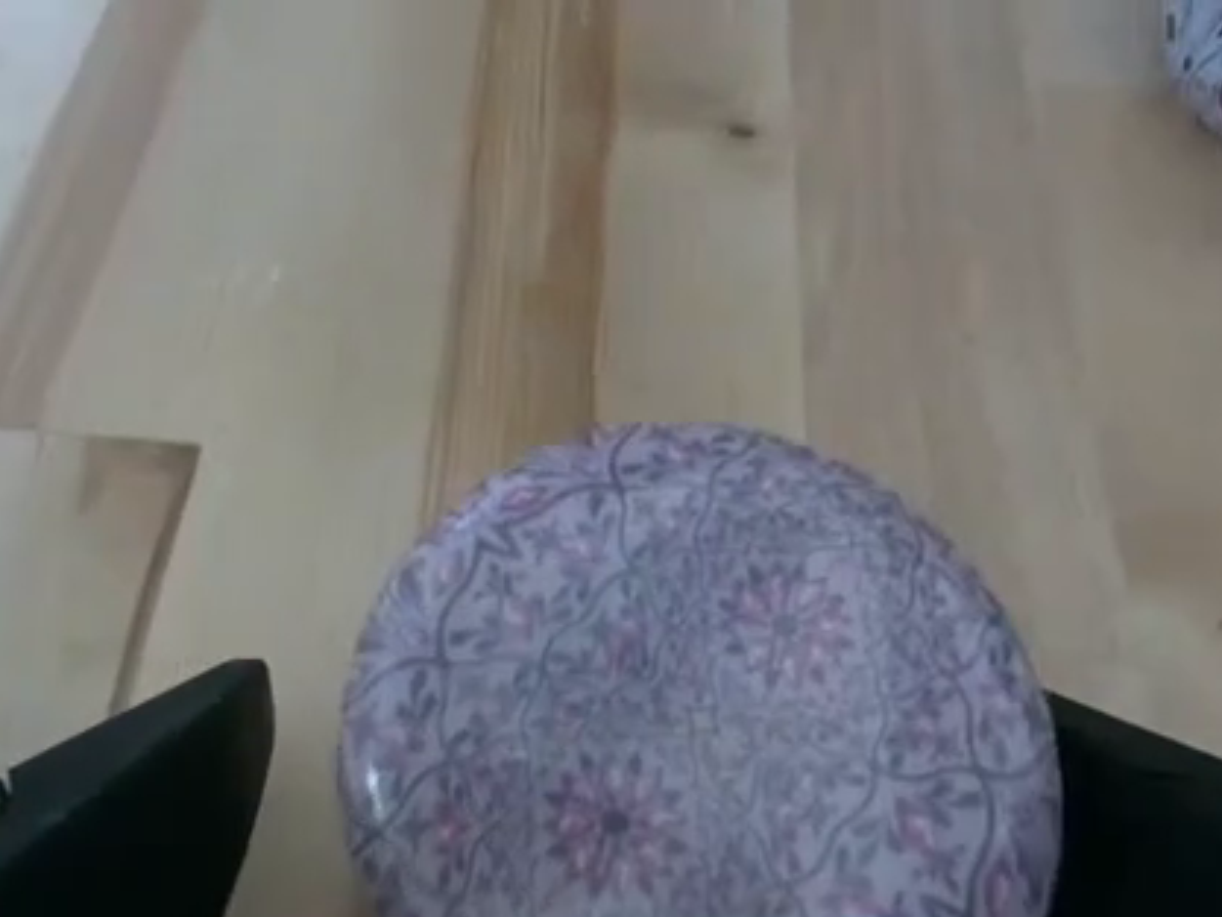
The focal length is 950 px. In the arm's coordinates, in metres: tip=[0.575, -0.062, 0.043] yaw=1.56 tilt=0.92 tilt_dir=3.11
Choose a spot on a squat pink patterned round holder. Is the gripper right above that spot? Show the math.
Squat pink patterned round holder: at (704, 748)
Going straight down, the gripper lands at: (608, 702)
Error right in the image ≈ 0.004 m
Error up in the image ≈ -0.016 m
Image right, in the arm's axes = (cos(yaw), sin(yaw)) = (cos(1.56), sin(1.56)) = (0.011, 1.000)
Image up, in the arm's axes = (-sin(yaw), cos(yaw)) = (-1.000, 0.011)
Move = error right × image right + error up × image up = 0.004 × (0.011, 1.000) + (-0.016) × (-1.000, 0.011) = (0.016, 0.004) m
New position = tip + move = (0.575, -0.062) + (0.016, 0.004) = (0.591, -0.058) m
Distance to move = √(0.016² + 0.004²) = 0.016 m
Lined up (within 0.02 m)? 0.016 < 0.02, so yes
